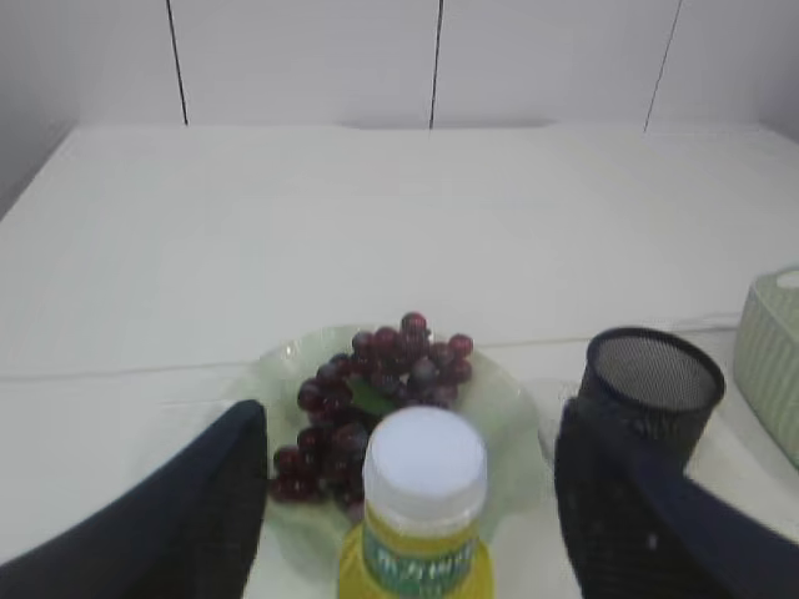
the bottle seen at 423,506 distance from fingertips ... 7.7 cm
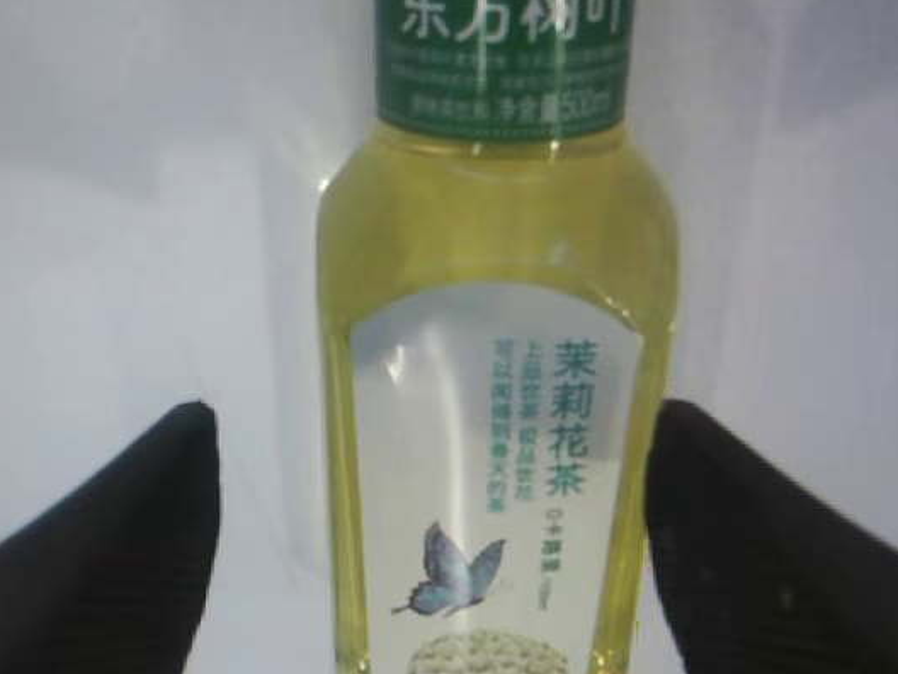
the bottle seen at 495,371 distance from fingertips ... 1.5 cm
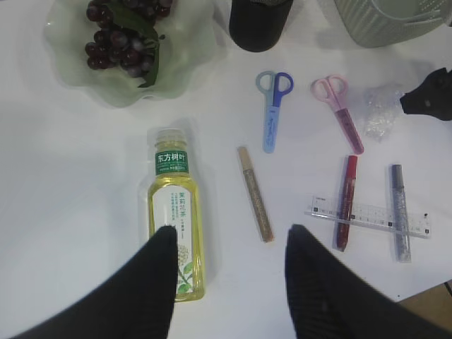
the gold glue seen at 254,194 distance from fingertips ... 33.7 cm
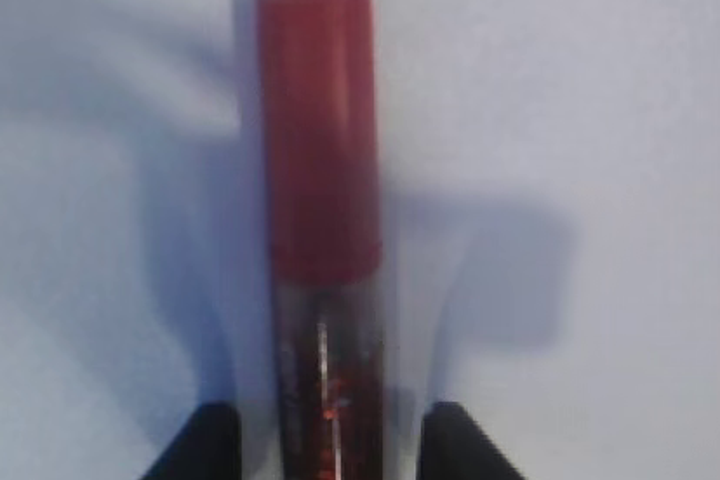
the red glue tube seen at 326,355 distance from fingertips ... 2.5 cm
